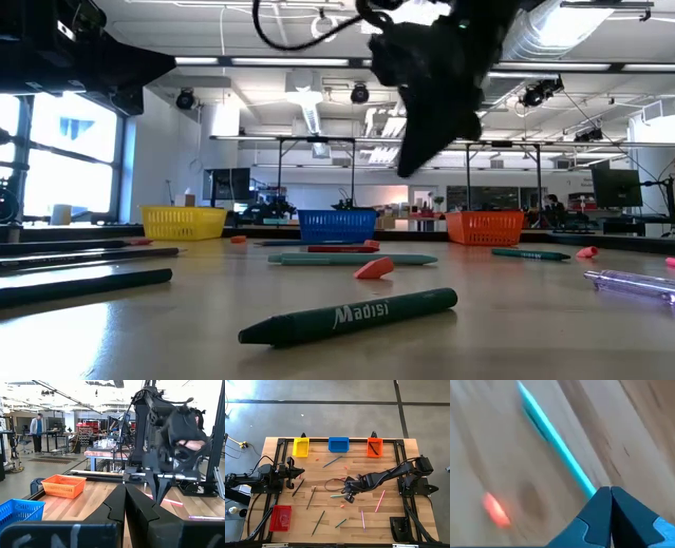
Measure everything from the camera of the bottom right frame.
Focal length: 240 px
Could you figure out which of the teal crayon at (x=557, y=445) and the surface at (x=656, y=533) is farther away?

The teal crayon at (x=557, y=445).

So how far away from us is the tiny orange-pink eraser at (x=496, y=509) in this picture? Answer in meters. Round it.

0.20 m.

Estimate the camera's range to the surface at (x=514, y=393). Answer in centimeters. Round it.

21 cm.

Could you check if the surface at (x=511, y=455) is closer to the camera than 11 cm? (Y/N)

N.

